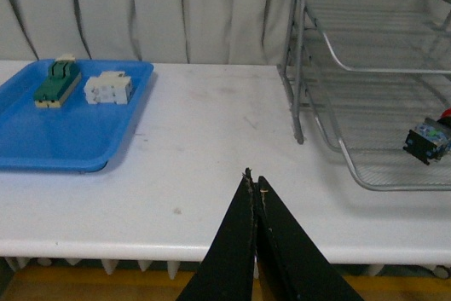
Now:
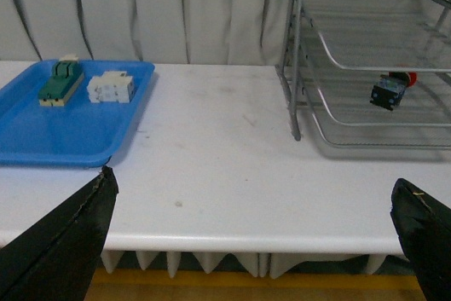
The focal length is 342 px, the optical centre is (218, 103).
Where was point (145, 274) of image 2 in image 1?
[145, 275]
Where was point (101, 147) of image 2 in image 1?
[97, 152]
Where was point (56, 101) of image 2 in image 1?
[52, 102]
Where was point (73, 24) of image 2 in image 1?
[70, 23]
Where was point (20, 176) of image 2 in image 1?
[14, 182]
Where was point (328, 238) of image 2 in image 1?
[333, 248]
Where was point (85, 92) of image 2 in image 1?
[82, 93]
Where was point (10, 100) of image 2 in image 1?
[5, 101]
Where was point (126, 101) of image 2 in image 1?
[124, 102]
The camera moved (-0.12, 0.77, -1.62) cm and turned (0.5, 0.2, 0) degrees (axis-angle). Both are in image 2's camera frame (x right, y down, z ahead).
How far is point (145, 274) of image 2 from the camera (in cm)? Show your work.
In image 1: (145, 275)
Lens distortion: small
Without the rotation = (145, 275) rotated by (-0.5, -0.2, 0) degrees = (143, 279)
Disparity in y = 279 - 274 = 5 px, too small to triangulate
Estimated depth ≈ 108.0 cm
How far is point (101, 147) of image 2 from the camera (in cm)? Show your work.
In image 1: (97, 152)
Lens distortion: small
Without the rotation = (97, 152) rotated by (-0.5, -0.2, 0) degrees = (95, 155)
Disparity in y = 155 - 147 = 8 px, too small to triangulate
Estimated depth ≈ 51.9 cm
